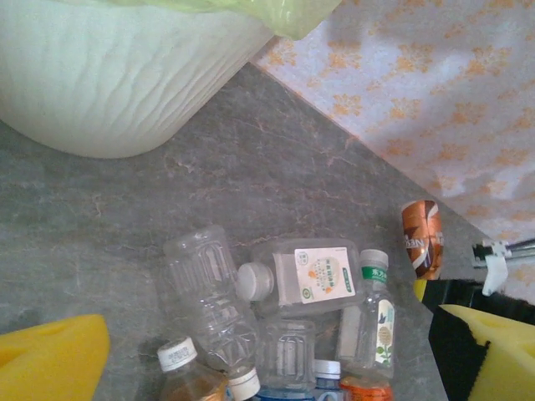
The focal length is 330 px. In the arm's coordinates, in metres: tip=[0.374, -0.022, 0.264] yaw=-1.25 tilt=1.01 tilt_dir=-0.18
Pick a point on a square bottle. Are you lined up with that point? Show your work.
Square bottle: at (313, 271)
Spot straight below the gripper: (95, 333)
Offset right in the picture ≈ 0.210 m
Offset up in the picture ≈ 0.065 m
Picture right, in the arm's axes = (cos(yaw), sin(yaw)) = (cos(-1.25), sin(-1.25)) = (0.315, -0.949)
Picture up, in the arm's axes = (-sin(yaw), cos(yaw)) = (0.949, 0.315)
Move = offset right × picture right + offset up × picture up = 0.210 × (0.315, -0.949) + 0.065 × (0.949, 0.315) = (0.128, -0.179) m
Goal = tip + move = (0.374, -0.022) + (0.128, -0.179) = (0.502, -0.201) m
Length of the move = √(0.128² + (-0.179)²) = 0.220 m
Lined up (within 0.02 m)? 0.220 ≥ 0.02, so no
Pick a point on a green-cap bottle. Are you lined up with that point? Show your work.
Green-cap bottle: at (372, 322)
Spot straight below the gripper: (95, 333)
Offset right in the picture ≈ 0.302 m
Offset up in the picture ≈ 0.011 m
Picture right, in the arm's axes = (cos(yaw), sin(yaw)) = (cos(-1.25), sin(-1.25)) = (0.315, -0.949)
Picture up, in the arm's axes = (-sin(yaw), cos(yaw)) = (0.949, 0.315)
Move = offset right × picture right + offset up × picture up = 0.302 × (0.315, -0.949) + 0.011 × (0.949, 0.315) = (0.106, -0.283) m
Goal = tip + move = (0.374, -0.022) + (0.106, -0.283) = (0.480, -0.305) m
Length of the move = √(0.106² + (-0.283)²) = 0.302 m
Lined up (within 0.02 m)? 0.302 ≥ 0.02, so no
